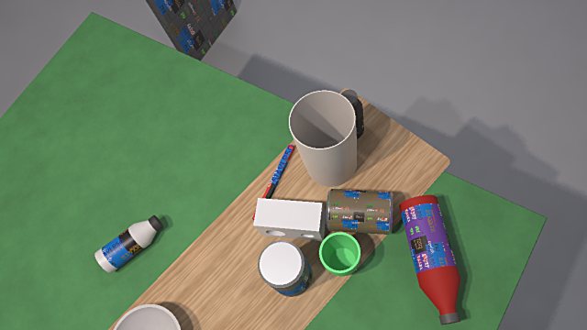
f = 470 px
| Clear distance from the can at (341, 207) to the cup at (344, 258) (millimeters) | 14 millimetres |
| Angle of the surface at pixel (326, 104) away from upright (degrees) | 1° |
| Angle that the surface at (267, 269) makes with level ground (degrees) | 0° |
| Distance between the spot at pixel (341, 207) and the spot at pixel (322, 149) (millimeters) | 120 millimetres |
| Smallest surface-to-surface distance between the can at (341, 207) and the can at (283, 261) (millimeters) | 62 millimetres |
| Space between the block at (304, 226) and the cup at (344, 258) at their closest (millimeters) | 17 millimetres |
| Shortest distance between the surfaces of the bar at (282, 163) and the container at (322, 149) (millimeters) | 31 millimetres |
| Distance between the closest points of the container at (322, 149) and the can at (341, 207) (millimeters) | 18 millimetres |
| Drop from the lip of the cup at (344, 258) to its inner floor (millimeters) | 66 millimetres |
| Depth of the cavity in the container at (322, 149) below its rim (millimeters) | 174 millimetres |
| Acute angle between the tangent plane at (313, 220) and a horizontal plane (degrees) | 0° |
